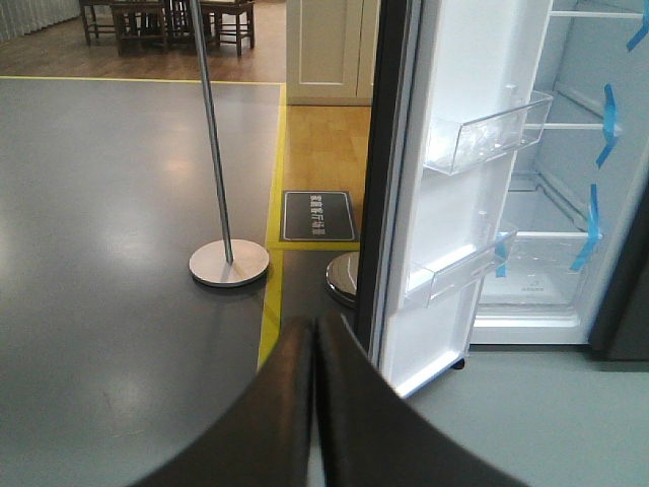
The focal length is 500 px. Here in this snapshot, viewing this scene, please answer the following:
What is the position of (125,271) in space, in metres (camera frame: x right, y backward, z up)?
(-0.635, -1.717, -0.166)

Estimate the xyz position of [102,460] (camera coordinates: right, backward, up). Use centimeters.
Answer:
(-47.2, -114.5, -53.7)

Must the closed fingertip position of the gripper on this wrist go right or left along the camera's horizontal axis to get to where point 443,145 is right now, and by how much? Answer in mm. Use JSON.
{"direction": "right", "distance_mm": 206}

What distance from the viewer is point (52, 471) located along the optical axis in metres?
1.118

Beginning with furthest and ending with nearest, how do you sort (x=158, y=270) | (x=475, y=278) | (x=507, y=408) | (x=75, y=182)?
(x=75, y=182), (x=158, y=270), (x=507, y=408), (x=475, y=278)

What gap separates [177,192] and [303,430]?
2.267m

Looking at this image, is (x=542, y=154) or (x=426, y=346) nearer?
(x=426, y=346)

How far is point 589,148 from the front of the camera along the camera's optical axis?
1327mm

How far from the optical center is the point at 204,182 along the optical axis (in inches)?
92.72

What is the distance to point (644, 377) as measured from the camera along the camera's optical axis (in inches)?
51.80

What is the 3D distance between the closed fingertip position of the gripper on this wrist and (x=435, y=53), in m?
0.683

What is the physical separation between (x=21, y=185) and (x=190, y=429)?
1.650 meters

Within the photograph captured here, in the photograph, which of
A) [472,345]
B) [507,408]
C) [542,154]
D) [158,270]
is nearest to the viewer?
[507,408]

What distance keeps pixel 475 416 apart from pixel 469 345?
0.170 metres

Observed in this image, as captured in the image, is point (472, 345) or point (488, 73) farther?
point (472, 345)

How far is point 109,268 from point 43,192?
0.774m

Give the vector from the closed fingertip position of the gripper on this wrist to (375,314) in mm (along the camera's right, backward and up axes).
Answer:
(121, -832, -144)

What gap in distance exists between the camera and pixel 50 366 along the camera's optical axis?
1336 millimetres

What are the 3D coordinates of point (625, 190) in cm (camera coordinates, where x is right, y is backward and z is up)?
(73.9, -119.1, 7.7)

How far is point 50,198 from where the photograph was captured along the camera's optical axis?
2194 mm

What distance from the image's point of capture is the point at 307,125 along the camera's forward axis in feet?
10.131

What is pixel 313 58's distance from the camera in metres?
3.399

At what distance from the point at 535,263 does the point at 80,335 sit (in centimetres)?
126.6

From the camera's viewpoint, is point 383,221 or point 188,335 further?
point 188,335

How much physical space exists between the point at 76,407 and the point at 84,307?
394mm

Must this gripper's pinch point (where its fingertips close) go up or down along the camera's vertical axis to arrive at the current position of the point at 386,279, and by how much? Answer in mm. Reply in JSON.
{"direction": "down", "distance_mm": 74}

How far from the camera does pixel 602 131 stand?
125.1cm
